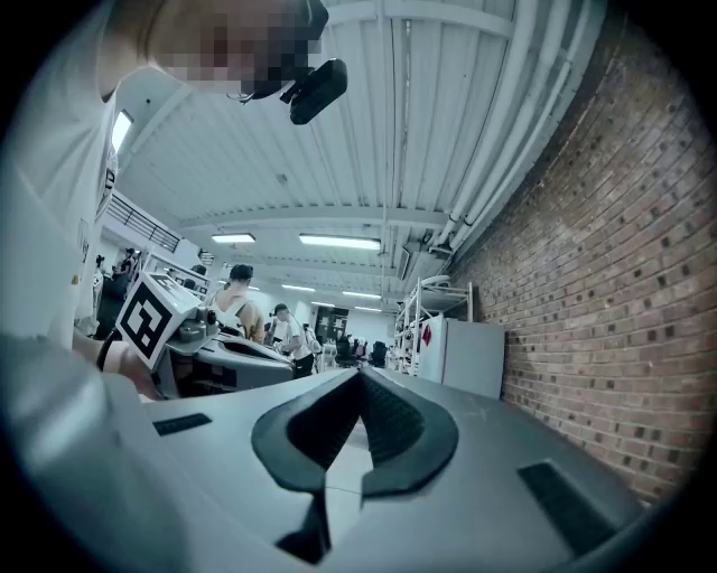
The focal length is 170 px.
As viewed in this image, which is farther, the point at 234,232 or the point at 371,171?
the point at 234,232

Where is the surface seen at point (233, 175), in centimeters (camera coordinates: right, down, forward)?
(-169.7, -149.6, 171.7)

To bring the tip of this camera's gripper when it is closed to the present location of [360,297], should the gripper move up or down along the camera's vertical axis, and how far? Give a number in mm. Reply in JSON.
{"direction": "down", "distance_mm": 236}

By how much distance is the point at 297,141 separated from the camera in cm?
132.7

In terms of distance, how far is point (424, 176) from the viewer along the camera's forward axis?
153.5 centimetres

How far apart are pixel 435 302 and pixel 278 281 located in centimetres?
416.3

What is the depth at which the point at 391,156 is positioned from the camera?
4.558 ft

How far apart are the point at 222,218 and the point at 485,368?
13.653 ft

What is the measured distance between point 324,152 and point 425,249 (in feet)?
5.98

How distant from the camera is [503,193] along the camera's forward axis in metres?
1.14

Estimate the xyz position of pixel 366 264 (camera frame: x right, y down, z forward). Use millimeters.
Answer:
(154, -502, 3874)

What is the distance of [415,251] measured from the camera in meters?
2.46

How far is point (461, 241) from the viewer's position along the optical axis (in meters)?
1.75

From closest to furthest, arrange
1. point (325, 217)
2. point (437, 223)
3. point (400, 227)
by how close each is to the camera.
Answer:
point (437, 223)
point (325, 217)
point (400, 227)

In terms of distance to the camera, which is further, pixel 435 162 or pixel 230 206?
pixel 230 206

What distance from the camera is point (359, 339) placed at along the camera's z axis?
4639mm

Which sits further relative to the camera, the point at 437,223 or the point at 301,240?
the point at 301,240

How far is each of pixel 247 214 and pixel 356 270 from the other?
8.180ft

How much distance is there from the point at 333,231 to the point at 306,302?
99.67 inches

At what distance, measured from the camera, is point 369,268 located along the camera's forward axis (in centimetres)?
389.3

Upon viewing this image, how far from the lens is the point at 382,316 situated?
476.0cm

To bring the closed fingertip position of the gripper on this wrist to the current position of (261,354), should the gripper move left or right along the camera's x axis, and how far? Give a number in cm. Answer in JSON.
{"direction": "left", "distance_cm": 11.2}

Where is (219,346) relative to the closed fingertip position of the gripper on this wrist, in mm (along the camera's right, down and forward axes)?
(-143, 11, 38)

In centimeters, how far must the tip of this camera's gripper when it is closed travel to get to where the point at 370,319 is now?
473.2

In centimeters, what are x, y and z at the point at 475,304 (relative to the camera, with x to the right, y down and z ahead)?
(127.6, 20.6, 166.2)

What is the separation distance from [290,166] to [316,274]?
2903mm

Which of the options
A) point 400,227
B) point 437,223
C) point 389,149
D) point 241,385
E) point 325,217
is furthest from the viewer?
point 400,227
